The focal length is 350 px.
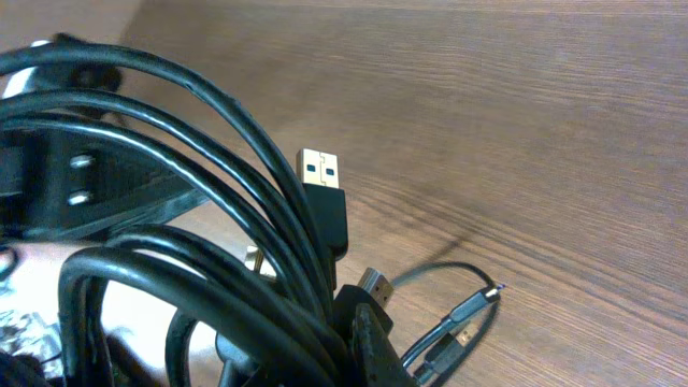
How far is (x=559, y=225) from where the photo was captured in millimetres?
308

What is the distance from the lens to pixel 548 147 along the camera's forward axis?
33.3cm

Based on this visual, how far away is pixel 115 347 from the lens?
1.649ft

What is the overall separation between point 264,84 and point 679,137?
1.611 ft

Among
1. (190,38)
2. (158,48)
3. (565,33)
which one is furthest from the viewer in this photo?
(158,48)

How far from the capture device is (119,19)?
2.662ft

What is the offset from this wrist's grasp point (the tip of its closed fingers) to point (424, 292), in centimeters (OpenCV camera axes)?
(8.1, 6.3, 24.5)

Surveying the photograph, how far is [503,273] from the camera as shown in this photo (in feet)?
1.034

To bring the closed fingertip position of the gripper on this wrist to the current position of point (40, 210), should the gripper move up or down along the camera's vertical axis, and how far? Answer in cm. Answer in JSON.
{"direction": "up", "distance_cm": 2.6}

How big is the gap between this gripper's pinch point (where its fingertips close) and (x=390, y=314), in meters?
0.272

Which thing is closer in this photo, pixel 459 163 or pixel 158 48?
pixel 459 163

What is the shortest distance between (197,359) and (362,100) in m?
0.387

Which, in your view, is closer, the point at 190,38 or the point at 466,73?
the point at 466,73

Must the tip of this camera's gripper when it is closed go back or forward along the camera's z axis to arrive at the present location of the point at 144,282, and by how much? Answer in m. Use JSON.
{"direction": "back", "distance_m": 0.022}

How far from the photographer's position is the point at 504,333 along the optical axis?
300 millimetres

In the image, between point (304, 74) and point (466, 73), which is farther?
point (304, 74)

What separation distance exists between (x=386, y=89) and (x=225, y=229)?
0.868ft

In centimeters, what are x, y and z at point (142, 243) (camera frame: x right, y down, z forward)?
(-5.4, 1.4, 9.4)

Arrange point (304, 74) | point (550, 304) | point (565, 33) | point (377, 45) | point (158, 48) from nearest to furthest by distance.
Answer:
point (550, 304), point (565, 33), point (377, 45), point (304, 74), point (158, 48)

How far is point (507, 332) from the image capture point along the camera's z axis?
299 millimetres

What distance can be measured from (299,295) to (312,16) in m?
0.537

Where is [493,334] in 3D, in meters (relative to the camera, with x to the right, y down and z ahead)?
(0.134, 0.124, 0.303)

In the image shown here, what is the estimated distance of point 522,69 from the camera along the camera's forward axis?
36.9cm

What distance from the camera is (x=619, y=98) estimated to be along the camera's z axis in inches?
12.59

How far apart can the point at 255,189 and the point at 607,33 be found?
404 millimetres

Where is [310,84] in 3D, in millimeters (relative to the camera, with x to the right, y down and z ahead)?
(-44, -155, 500)

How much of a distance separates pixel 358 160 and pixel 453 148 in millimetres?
110
